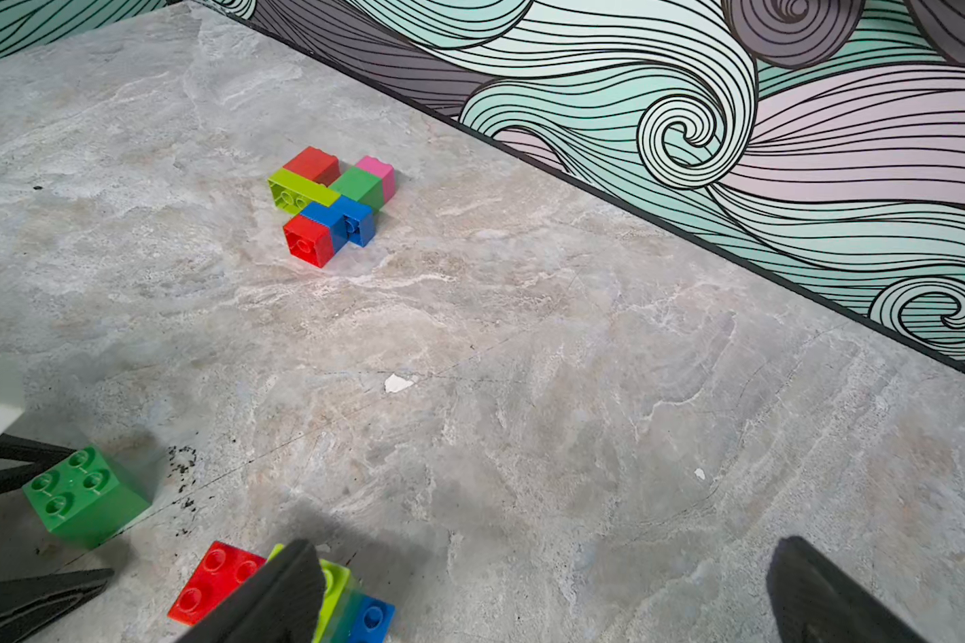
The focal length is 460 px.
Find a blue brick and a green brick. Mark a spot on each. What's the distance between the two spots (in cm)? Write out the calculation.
Blue brick: pixel (357, 212), depth ≈ 41.8 cm
Green brick: pixel (85, 498), depth ≈ 24.7 cm
Difference across the image ≈ 19.4 cm
Depth difference = 41.8 − 24.7 = 17.1 cm
Total distance = √(difference across the image² + depth difference²) = √(19.4² + 17.1²) = 25.9 cm
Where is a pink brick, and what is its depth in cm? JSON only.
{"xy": [371, 164], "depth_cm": 46.0}
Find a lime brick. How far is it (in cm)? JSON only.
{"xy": [294, 192], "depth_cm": 42.2}
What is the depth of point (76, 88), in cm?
48.7
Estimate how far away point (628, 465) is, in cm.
36.2
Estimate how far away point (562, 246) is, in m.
0.493
